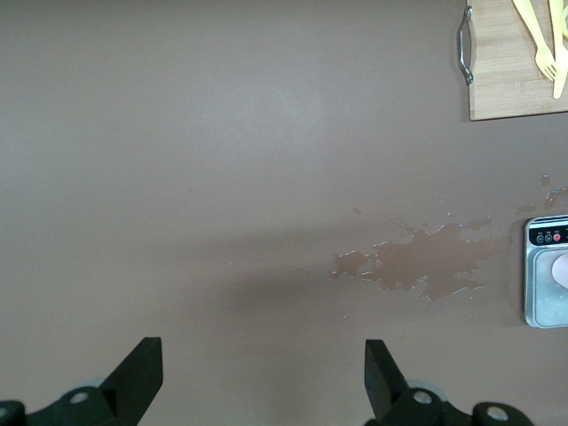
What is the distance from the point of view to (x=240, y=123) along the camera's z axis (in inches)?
22.62

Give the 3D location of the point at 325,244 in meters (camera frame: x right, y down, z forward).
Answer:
(0.068, 0.049, 0.610)

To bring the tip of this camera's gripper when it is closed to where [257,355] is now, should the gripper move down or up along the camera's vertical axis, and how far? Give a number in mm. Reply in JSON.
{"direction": "down", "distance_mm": 197}

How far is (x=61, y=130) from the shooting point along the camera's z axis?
0.572 meters

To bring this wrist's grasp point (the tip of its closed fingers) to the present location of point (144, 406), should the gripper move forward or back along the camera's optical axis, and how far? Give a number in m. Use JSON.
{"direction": "back", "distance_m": 0.034}

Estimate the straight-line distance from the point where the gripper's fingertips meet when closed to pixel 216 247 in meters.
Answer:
0.458

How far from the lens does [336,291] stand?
62.4 cm

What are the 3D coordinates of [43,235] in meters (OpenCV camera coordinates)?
(-0.429, 0.033, 0.600)

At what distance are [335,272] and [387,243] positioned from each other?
0.106m

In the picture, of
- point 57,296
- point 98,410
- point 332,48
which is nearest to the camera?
point 98,410

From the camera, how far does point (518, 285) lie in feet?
2.057

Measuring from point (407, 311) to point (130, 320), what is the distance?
511 millimetres

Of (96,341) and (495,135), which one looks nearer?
(495,135)

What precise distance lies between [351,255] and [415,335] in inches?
7.94

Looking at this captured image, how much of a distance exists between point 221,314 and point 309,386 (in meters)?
0.219

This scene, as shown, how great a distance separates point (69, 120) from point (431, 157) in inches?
24.21

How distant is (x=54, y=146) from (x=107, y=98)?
124mm

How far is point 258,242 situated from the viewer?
608 millimetres

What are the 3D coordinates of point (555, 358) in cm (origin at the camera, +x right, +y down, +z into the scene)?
(51.1, 26.9, 65.1)

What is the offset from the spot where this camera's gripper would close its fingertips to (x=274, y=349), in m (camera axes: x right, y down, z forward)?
(-0.012, 0.184, 0.476)

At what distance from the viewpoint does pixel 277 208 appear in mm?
599

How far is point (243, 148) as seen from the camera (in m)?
0.581

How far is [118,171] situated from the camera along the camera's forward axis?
1.917 ft

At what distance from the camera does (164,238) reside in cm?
60.4

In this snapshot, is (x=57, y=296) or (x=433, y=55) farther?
(x=57, y=296)

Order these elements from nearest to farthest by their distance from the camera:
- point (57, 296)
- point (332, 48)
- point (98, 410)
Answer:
point (98, 410) → point (332, 48) → point (57, 296)
